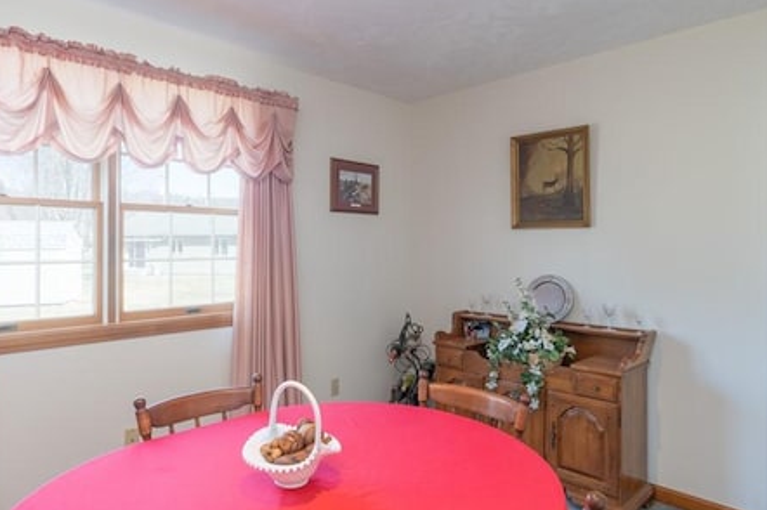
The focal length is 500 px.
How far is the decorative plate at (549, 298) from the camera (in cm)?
315.8
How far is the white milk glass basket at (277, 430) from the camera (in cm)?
122.1
